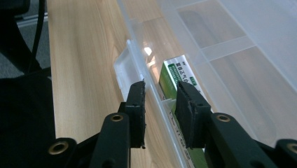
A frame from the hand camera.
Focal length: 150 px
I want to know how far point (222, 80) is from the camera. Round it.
Somewhere near 0.28 m.
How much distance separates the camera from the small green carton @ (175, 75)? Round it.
About 0.18 m from the camera.
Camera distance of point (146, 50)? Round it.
Estimated at 0.31 m.
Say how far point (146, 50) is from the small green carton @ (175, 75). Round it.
roughly 0.15 m
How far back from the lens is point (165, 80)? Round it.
It's about 0.20 m away.
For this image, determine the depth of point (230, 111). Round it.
Close to 0.25 m.
